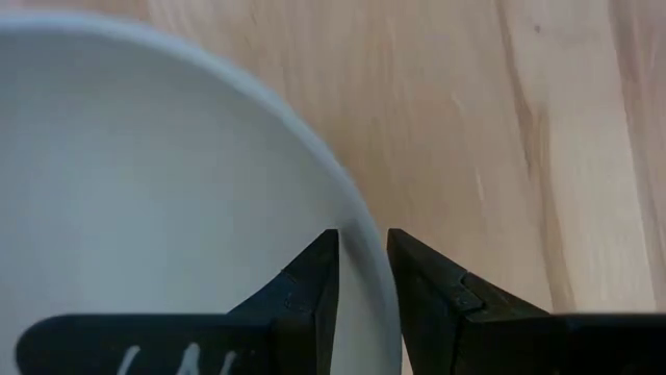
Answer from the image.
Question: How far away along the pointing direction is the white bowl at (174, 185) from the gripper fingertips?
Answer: about 2.6cm

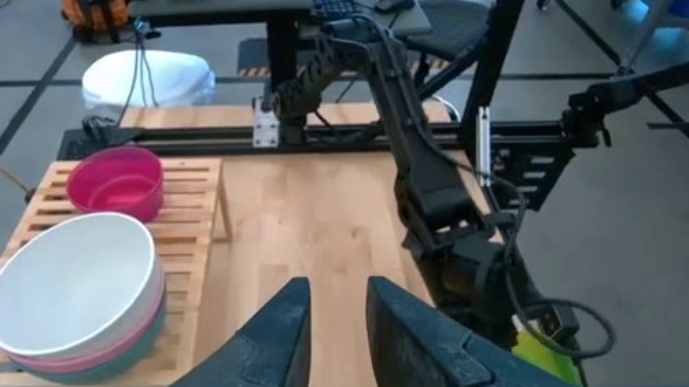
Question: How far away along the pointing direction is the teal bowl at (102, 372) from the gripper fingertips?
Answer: about 21.3cm

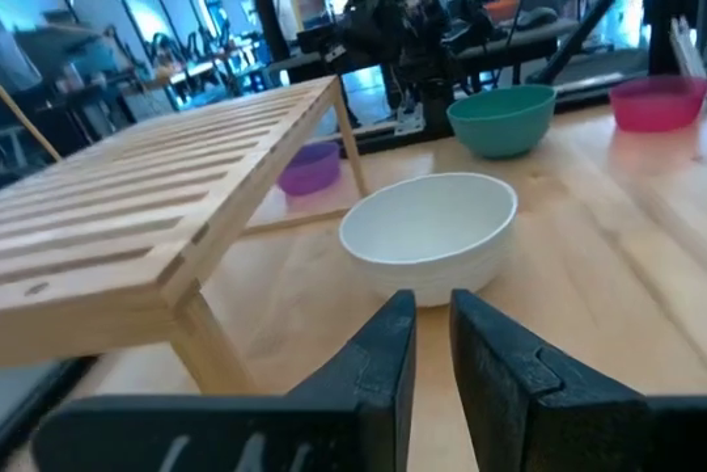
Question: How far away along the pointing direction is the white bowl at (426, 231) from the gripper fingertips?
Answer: about 28.8cm

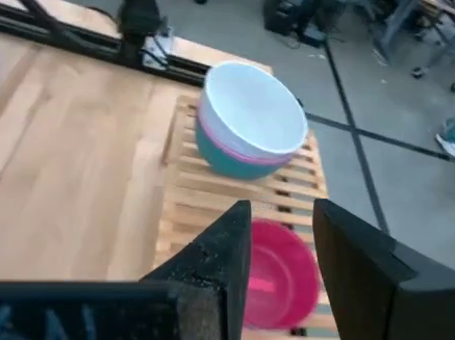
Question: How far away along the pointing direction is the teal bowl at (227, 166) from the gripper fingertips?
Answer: about 29.6cm

